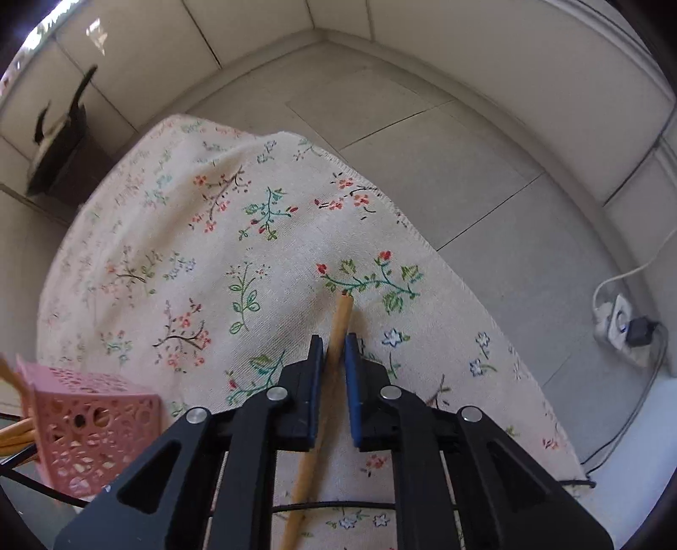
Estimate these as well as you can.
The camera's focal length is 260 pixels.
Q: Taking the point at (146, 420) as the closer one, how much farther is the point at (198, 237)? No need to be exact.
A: 49 mm.
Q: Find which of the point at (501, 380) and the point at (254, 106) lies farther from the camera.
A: The point at (254, 106).
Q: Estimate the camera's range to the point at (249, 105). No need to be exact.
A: 658 mm.
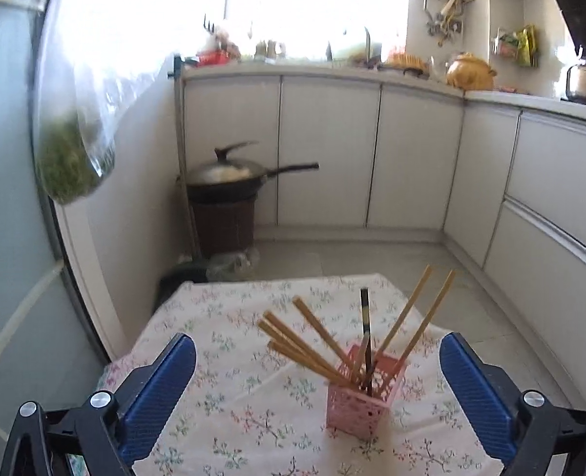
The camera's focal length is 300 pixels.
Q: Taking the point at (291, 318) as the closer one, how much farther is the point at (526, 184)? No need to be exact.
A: 233 mm.
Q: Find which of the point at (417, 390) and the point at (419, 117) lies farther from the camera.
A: The point at (419, 117).
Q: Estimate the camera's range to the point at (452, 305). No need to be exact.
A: 961 mm.
